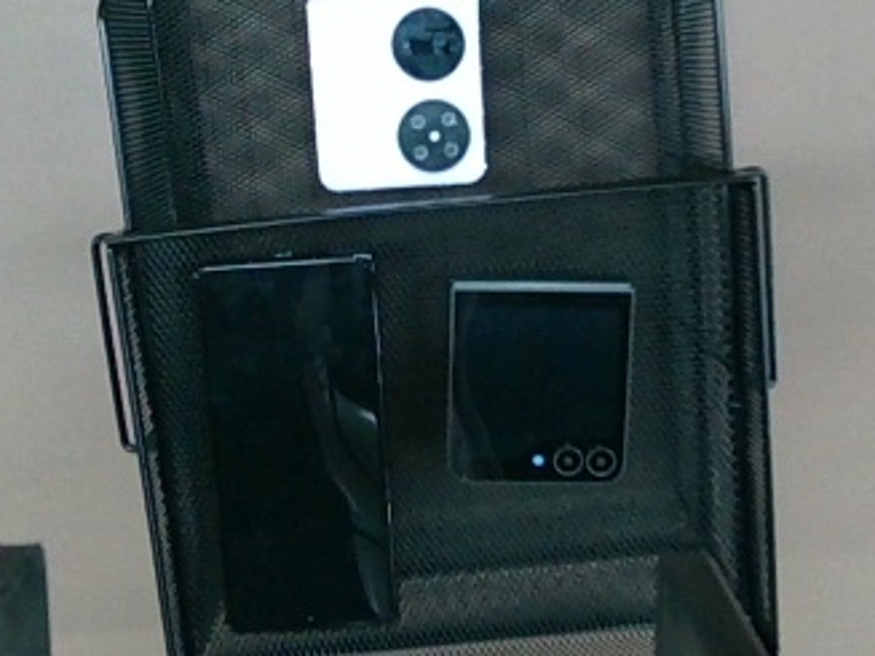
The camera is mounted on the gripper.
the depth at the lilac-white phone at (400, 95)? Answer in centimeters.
45.4 cm
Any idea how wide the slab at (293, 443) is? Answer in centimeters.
6.8 cm
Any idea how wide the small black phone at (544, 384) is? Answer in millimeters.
71 mm
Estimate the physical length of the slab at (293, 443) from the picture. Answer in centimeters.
15.4 cm
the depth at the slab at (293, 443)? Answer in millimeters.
416 mm
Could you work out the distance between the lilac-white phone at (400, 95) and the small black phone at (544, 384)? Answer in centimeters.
13.9 cm
